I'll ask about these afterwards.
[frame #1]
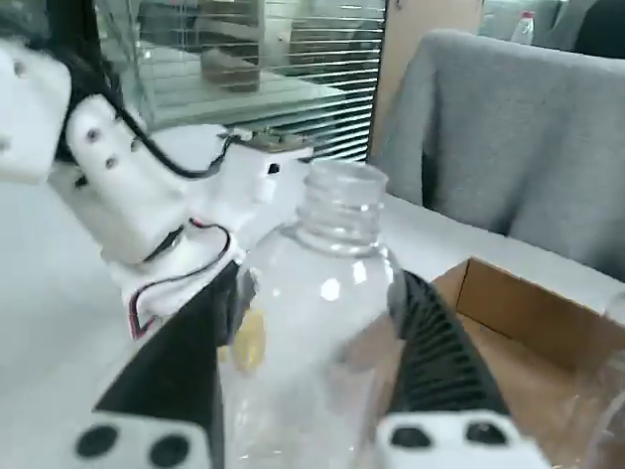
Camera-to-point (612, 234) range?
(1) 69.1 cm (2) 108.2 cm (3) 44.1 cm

(3)

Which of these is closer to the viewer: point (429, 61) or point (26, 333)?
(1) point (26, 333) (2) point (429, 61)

(1)

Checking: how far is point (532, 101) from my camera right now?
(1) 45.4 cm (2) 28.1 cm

(1)

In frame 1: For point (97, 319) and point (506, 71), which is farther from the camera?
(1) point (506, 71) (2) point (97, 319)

(1)

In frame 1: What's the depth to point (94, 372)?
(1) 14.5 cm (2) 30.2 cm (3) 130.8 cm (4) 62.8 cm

(2)

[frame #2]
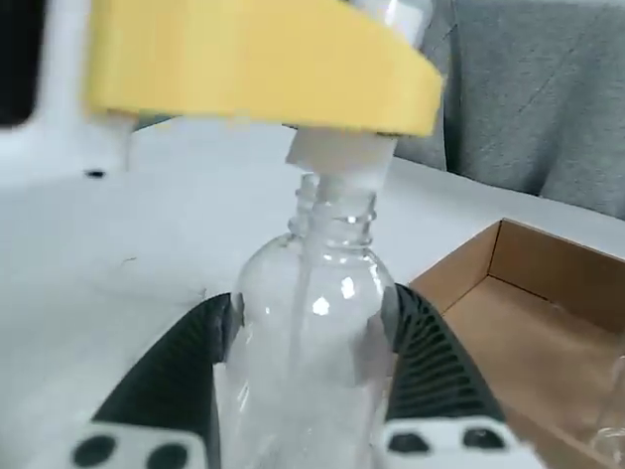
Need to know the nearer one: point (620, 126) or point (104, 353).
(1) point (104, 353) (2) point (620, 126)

(1)

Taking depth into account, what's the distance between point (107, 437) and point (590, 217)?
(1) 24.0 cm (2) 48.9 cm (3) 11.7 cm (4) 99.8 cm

(2)

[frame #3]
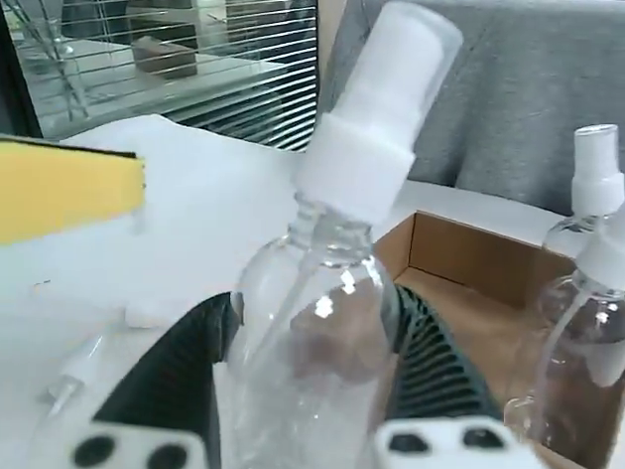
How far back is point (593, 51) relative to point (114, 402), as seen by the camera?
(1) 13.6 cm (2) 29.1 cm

(2)

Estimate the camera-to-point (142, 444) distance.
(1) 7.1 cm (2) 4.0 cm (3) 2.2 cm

(1)

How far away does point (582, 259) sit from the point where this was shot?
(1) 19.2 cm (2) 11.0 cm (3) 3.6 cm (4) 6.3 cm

(1)

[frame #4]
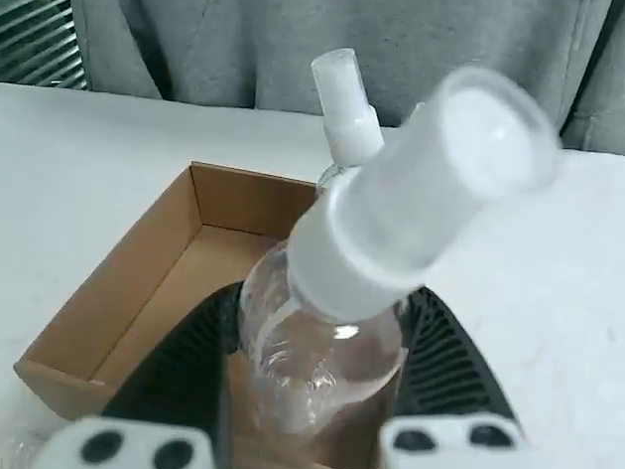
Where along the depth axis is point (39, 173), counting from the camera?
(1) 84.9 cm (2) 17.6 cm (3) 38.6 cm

(3)

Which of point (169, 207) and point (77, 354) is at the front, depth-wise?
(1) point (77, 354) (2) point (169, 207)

(1)

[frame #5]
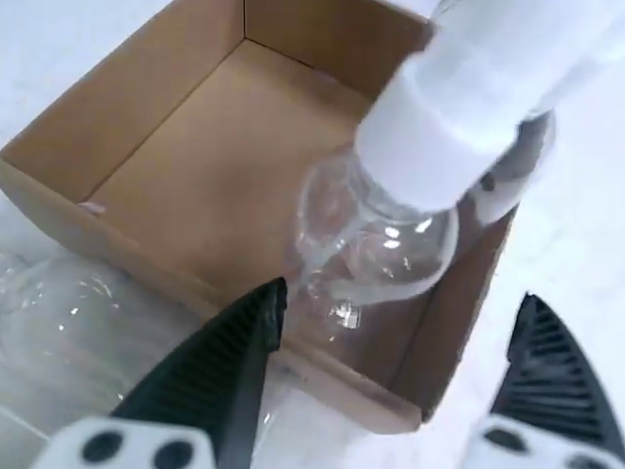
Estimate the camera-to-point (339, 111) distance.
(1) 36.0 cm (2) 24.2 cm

(2)

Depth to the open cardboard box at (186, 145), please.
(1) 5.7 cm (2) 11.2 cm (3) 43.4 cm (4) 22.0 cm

(4)

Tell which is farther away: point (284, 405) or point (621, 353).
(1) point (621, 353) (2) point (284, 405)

(1)

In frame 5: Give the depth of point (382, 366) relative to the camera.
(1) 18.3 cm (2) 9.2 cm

(1)

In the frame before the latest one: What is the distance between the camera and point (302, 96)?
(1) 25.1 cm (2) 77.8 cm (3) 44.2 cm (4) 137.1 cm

(3)

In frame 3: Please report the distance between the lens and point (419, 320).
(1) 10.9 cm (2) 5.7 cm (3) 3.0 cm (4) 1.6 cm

(1)

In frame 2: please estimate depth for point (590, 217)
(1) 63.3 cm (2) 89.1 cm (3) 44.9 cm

(3)

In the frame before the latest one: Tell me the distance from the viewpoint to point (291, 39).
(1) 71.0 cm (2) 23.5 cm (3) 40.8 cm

(3)

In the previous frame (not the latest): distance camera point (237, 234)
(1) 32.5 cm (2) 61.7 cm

(1)

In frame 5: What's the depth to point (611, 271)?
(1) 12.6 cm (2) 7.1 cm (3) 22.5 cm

(3)

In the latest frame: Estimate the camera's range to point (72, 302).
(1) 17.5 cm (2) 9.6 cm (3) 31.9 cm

(1)

